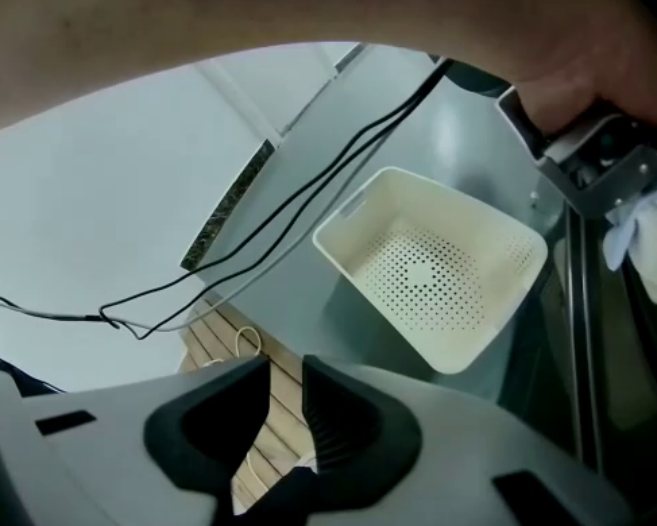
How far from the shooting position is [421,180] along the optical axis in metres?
0.40

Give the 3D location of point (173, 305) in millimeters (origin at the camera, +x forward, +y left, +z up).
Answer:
(872, 812, -236)

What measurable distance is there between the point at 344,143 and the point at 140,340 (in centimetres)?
142.1

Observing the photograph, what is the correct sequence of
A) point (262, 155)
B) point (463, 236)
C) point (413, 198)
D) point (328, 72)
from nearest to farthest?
point (463, 236) → point (413, 198) → point (262, 155) → point (328, 72)

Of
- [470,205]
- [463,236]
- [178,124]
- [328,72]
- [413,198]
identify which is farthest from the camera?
[328,72]

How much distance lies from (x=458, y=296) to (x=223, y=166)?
1.17 meters

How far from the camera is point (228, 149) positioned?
0.95m

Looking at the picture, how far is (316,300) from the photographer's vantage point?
0.55m

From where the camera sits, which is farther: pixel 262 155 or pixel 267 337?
pixel 262 155

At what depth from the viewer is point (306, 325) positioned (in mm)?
525

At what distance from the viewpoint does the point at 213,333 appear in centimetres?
80.5

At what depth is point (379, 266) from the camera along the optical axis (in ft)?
1.64

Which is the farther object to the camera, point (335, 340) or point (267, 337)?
point (267, 337)

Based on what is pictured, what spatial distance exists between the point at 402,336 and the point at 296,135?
4.125 ft

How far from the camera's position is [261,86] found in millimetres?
997

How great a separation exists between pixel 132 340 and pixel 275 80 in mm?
1833

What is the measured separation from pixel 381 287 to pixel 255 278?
0.44m

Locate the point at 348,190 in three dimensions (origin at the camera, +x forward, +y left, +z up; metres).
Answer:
(0.697, -0.075, 0.252)

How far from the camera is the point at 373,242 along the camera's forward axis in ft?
1.77

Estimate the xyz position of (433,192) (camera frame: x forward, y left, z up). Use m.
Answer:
(0.394, -0.219, 0.142)

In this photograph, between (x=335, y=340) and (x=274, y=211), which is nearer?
(x=335, y=340)

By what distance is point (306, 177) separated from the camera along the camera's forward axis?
33.84 inches

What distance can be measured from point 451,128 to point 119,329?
65.89 inches
